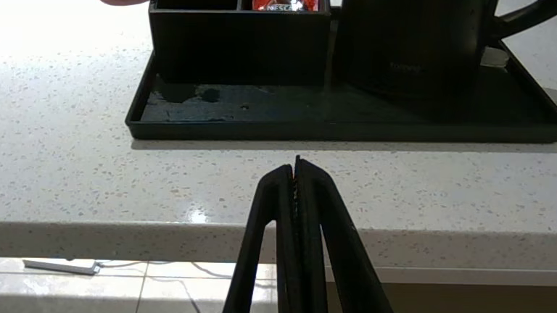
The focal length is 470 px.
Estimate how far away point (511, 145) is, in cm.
37.5
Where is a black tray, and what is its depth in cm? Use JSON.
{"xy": [188, 112], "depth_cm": 39.9}
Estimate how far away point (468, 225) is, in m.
0.311
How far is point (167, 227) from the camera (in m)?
0.304
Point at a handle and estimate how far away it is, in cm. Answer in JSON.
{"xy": [533, 14], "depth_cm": 39.3}
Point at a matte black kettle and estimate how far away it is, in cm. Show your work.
Position in the image: (420, 23)
Edge pixels: (341, 15), (554, 15)
Size in the image = 554 - 341 = 213 px
Real size ≈ 17.6 cm
Distance = focal length * real size / size in the image = 470 * 17.6 / 213 = 38.8 cm
